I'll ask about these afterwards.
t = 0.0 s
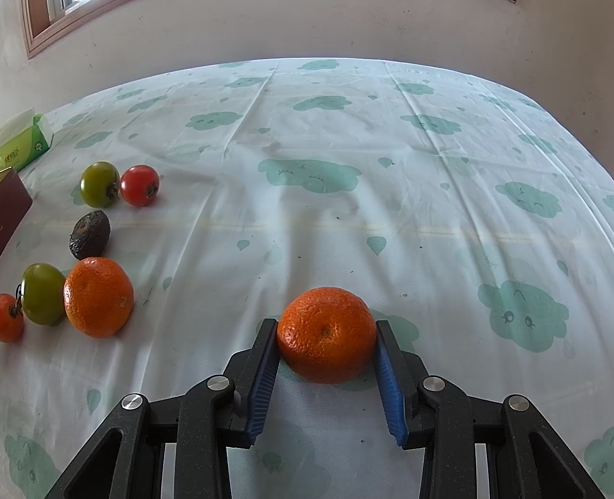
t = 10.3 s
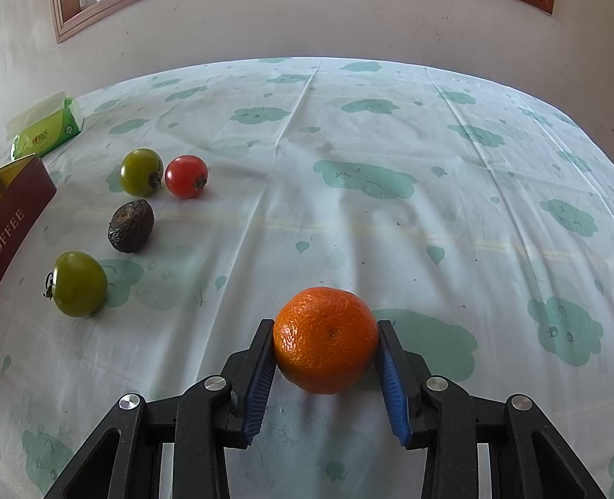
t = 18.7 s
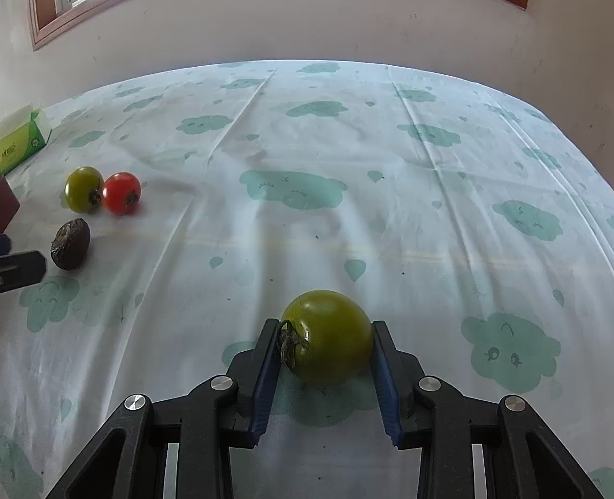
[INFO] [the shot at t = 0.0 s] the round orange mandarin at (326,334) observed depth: 0.100 metres
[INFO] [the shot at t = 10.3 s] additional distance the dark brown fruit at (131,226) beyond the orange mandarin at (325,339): 0.059 metres
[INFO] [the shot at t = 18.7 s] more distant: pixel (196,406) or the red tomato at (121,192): The red tomato at (121,192)
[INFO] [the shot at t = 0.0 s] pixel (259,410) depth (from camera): 0.077 metres
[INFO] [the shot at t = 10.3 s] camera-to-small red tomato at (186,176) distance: 0.181 metres
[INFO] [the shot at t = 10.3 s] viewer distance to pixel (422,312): 0.132 metres
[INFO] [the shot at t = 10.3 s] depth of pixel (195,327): 0.132 metres
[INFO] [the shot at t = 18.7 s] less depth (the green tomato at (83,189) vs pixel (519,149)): The green tomato at (83,189)
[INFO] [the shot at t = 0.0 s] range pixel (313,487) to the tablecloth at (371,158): 0.216 metres
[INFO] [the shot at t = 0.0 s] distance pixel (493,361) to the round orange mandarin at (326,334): 0.086 metres
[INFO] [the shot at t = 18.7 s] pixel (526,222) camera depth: 0.178 metres
